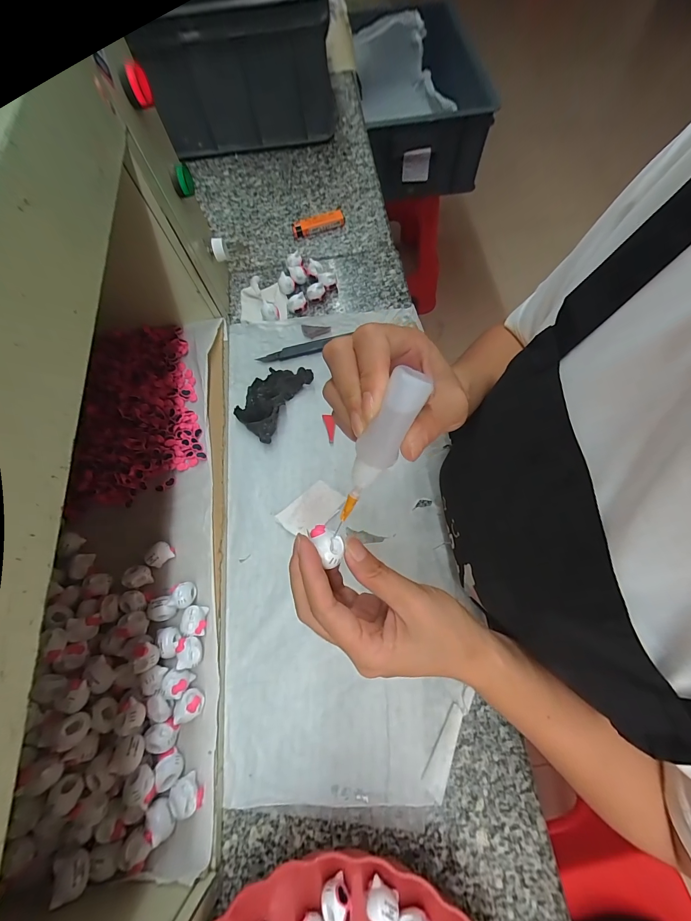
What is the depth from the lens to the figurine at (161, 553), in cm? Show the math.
Edges: (146, 564), (170, 546)
Physical size across the view ≈ 3.1 cm
Size in the image = √((170 - 146)² + (564 - 546)²) = 30 px
Focal length ≈ 350 px
Distance from the camera = focal length · physical size / size in the image = 350 · 3.1 / 30 = 36.2 cm
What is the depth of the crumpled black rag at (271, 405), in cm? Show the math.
Edges: (309, 369), (259, 441)
Physical size across the view ≈ 10.4 cm
Size in the image = √((309 - 259)² + (441 - 369)²) = 88 px
Distance from the camera = focal length · physical size / size in the image = 350 · 10.4 / 88 = 41.4 cm
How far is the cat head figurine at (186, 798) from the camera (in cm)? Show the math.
Edges: (186, 774), (186, 819)
Physical size across the view ≈ 3.6 cm
Size in the image = 819 - 774 = 45 px
Distance from the camera = focal length · physical size / size in the image = 350 · 3.6 / 45 = 28.0 cm
